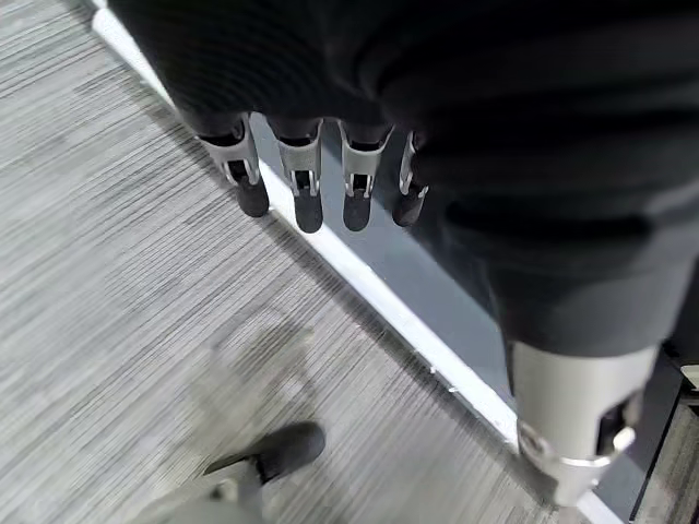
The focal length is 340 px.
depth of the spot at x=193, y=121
0.093 m
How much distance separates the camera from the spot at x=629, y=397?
0.065 m
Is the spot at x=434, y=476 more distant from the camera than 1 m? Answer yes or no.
No
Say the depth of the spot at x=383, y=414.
0.546 m
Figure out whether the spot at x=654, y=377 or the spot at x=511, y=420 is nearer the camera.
The spot at x=511, y=420
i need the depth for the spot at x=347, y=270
0.483 m
